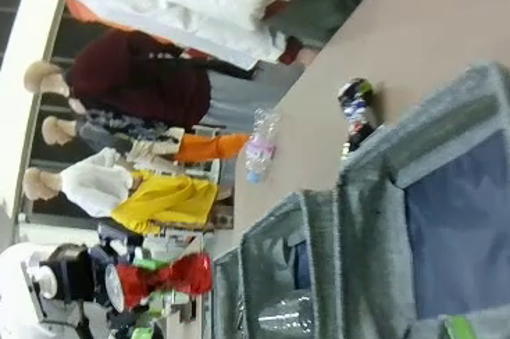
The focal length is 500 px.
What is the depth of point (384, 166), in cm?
57.8
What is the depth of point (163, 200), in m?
2.861
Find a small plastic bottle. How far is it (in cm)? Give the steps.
Location: (261, 146)
Opposite edges: (250, 181), (271, 111)
Apparent size = √((271 − 250)² + (181 − 111)²) = 73 px
Physical size ≈ 17.0 cm
Depth = focal length × physical size ÷ apparent size = 500 × 17.0 ÷ 73 = 116.4 cm
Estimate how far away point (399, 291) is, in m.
0.576
